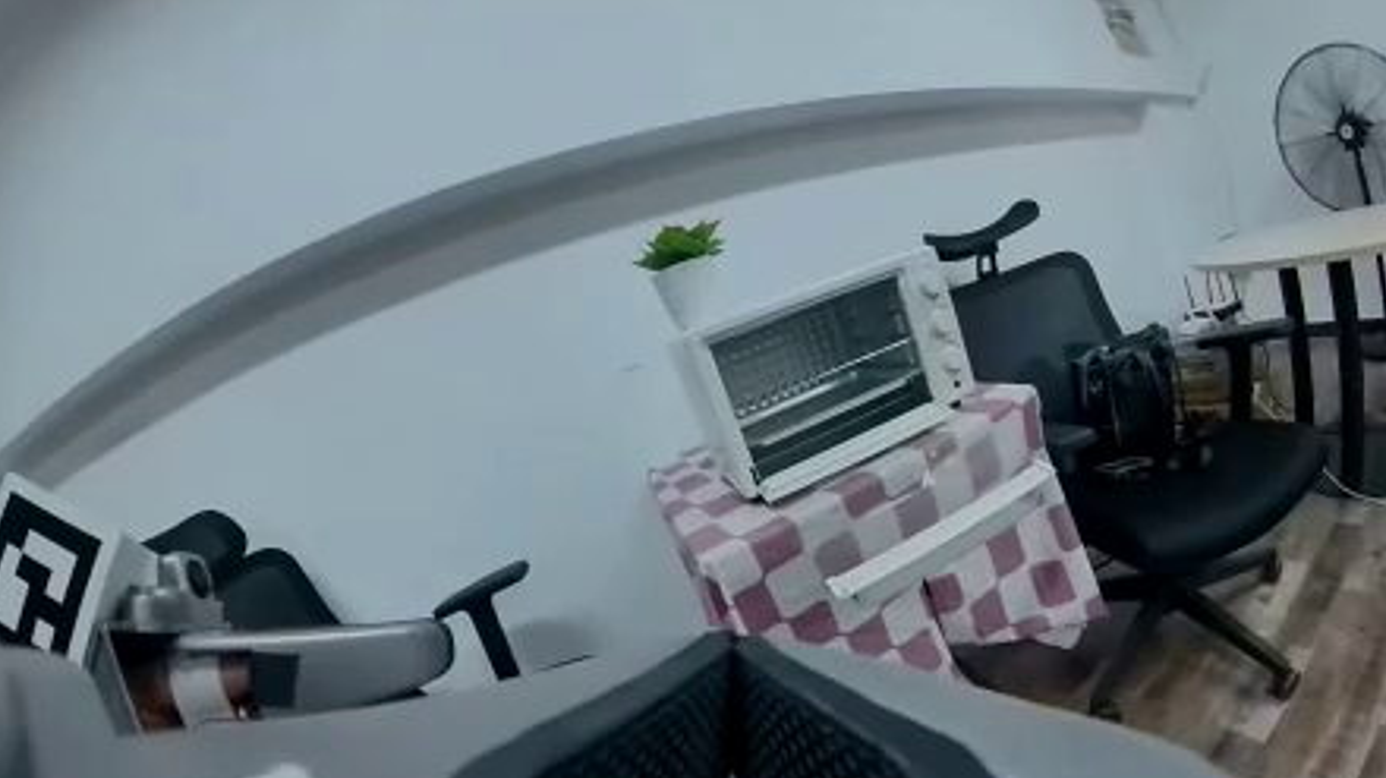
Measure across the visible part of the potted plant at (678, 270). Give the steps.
Actual size ≈ 15.2 cm
Opposite edges: (678, 225), (678, 326)
Size in pixels = 326 − 225 = 101 px
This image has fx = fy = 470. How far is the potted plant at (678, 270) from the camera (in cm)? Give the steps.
Distance = focal length × actual size ÷ size in pixels = 470 × 15.2 ÷ 101 = 70.7 cm
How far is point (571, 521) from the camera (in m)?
1.095
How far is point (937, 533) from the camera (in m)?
0.509
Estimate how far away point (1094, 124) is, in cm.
160.5
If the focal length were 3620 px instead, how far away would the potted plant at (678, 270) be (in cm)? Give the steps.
Distance = focal length × actual size ÷ size in pixels = 3620 × 15.2 ÷ 101 = 544.8 cm
